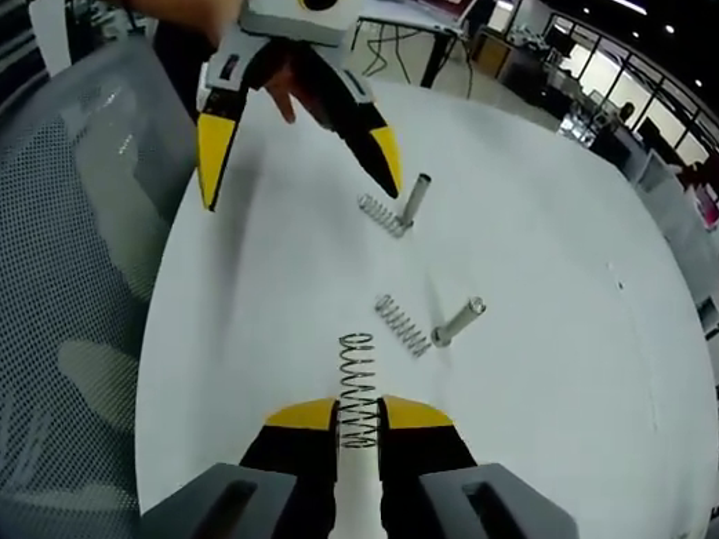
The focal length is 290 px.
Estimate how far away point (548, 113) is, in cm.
361.7
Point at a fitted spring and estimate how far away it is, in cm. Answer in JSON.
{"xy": [369, 204], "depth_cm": 27.6}
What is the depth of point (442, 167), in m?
0.351
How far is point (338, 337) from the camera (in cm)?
20.4
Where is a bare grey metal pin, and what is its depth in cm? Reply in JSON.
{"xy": [442, 335], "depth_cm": 20.7}
